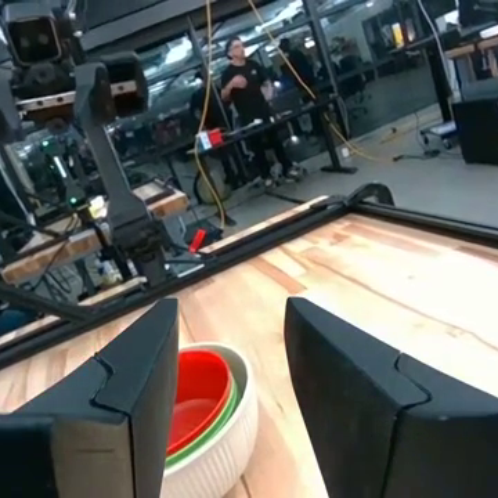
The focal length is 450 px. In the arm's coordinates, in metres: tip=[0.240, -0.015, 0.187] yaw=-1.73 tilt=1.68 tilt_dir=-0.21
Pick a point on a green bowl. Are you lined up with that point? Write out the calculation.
Green bowl: pixel (235, 392)
Going straight down, the gripper lands: below the image
Gap right in the image: about -0.040 m
Gap up in the image: about 0.197 m
Image right, in the arm's axes = (cos(yaw), sin(yaw)) = (cos(-1.73), sin(-1.73)) = (-0.159, -0.987)
Image up, in the arm's axes = (-sin(yaw), cos(yaw)) = (0.987, -0.159)
Move = gap right * image right + gap up * image up = -0.040 * (-0.159, -0.987) + 0.197 * (0.987, -0.159) = (0.201, 0.008) m
Target = tip + move = (0.240, -0.015) + (0.201, 0.008) = (0.441, -0.007) m
Length of the move = sqrt(0.201^2 + 0.008^2) = 0.201 m
Lined up (within 0.02 m)? 0.201 >= 0.02, so no
